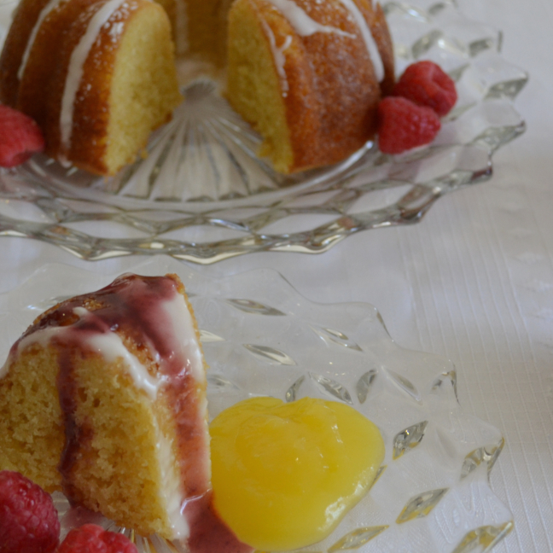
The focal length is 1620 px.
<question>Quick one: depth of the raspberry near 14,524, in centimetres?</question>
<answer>Around 38.2 centimetres.</answer>
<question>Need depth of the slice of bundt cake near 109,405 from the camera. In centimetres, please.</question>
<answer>Roughly 40.3 centimetres from the viewpoint.</answer>
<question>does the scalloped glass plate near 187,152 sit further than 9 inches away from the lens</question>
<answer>yes</answer>
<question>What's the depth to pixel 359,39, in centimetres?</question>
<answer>I'd estimate 52.9 centimetres.</answer>
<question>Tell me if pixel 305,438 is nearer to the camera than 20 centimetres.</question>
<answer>no</answer>
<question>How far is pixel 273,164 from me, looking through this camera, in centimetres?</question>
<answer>Maybe 52.3 centimetres.</answer>
